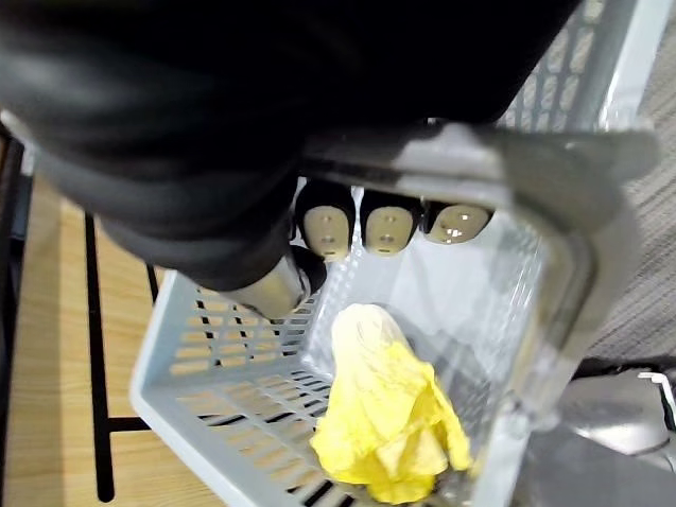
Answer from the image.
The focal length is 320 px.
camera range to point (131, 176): 5.4 cm
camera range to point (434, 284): 32.5 cm
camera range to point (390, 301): 34.6 cm
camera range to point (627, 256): 6.8 cm
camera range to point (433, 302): 32.2 cm
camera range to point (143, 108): 4.6 cm
